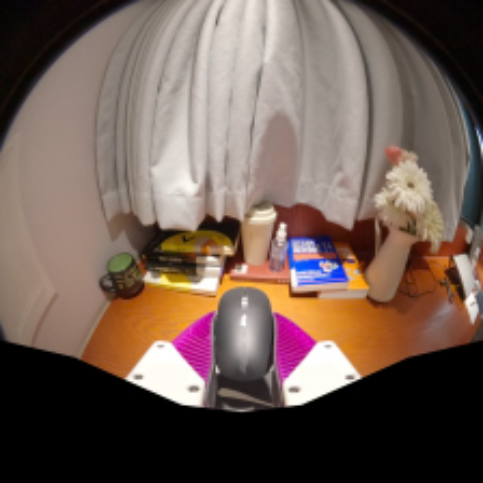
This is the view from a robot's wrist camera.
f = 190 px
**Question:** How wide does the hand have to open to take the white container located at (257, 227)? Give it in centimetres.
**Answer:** approximately 7.1 centimeters

